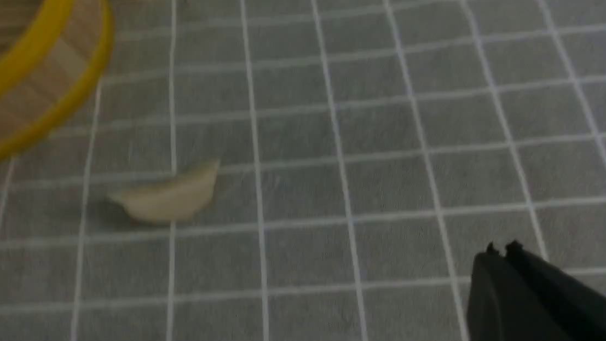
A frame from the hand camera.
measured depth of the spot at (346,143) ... 0.29 m
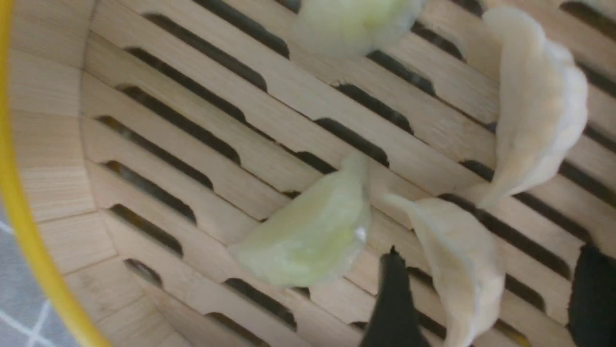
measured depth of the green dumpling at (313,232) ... 0.15 m
